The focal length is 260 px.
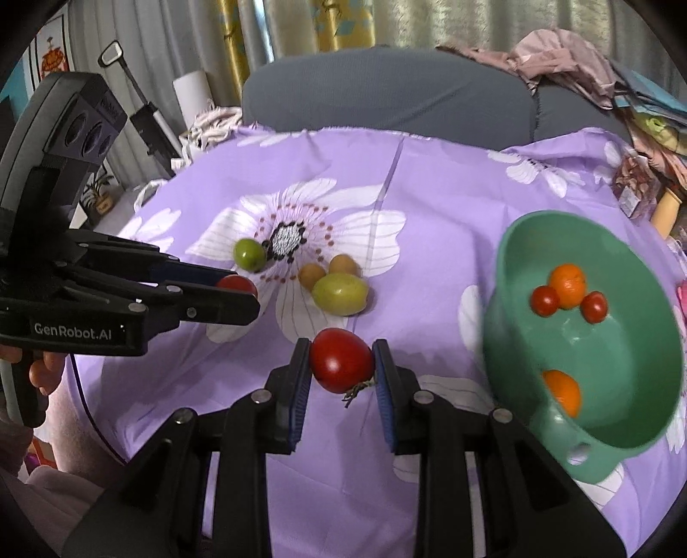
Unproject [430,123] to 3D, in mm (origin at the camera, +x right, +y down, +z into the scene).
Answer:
(183, -338, 473)

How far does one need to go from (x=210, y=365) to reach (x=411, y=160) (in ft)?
1.29

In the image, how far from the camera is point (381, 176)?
0.34m

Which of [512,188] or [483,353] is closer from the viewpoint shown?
[483,353]

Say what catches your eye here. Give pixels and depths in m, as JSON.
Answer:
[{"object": "green bowl", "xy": [503, 308], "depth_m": 0.119}, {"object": "purple-clothed table", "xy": [430, 192], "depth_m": 0.316}]

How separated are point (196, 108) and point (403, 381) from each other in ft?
4.33

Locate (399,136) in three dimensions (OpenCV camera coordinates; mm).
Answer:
(109, -287, 460)

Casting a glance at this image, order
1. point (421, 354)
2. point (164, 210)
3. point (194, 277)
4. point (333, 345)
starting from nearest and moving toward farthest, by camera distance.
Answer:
point (333, 345)
point (194, 277)
point (421, 354)
point (164, 210)

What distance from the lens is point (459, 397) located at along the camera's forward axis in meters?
0.13

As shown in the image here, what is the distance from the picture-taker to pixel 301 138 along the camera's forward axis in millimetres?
477

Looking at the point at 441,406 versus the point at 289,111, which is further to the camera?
the point at 289,111

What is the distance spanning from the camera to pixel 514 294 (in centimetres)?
19.7

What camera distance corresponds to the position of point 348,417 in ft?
0.51

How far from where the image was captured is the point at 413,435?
0.213 ft

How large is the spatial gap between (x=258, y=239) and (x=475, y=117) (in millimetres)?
496

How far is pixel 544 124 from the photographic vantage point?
1.178 feet

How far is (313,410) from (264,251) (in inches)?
6.39

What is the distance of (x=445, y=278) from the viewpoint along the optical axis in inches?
7.96
